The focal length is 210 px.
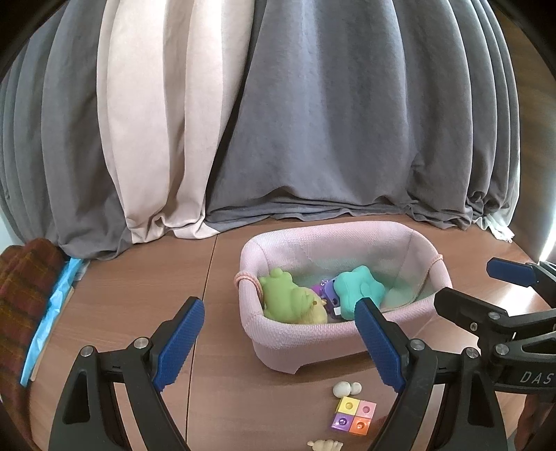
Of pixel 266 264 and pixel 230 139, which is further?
pixel 230 139

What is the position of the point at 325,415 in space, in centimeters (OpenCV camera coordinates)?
(5.1, 18.9, 17.1)

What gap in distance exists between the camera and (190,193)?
0.417m

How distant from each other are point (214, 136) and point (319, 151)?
0.227 meters

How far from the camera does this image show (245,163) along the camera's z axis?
1.262 feet

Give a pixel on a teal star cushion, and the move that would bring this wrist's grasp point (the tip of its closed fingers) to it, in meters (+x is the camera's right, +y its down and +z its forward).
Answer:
[358,288], offset (0.096, 0.022, 0.111)

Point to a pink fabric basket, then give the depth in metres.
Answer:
(340,343), 0.165 metres

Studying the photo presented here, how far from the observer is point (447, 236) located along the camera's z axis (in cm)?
43.4

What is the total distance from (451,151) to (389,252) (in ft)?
1.141

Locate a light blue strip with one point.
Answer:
[52,312]

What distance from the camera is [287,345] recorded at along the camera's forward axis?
15.4cm

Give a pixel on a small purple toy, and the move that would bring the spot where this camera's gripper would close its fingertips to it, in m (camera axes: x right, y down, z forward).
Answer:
[325, 289], offset (0.059, 0.027, 0.132)

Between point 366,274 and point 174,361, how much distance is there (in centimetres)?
24.6

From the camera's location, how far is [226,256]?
1.349 feet

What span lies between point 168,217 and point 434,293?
533mm

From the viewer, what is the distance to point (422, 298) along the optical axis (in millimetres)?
217

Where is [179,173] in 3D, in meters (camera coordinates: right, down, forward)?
(-0.205, -0.140, 0.399)

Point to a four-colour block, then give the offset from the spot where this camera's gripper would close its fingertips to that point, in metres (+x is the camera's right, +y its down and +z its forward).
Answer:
(354, 414), offset (0.078, 0.142, 0.024)

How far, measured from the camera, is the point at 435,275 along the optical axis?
194mm

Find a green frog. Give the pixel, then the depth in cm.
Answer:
(281, 291), 20.3 cm

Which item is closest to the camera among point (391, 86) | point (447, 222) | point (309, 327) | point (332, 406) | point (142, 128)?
point (309, 327)

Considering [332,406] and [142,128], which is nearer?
[332,406]

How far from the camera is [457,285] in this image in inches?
11.74
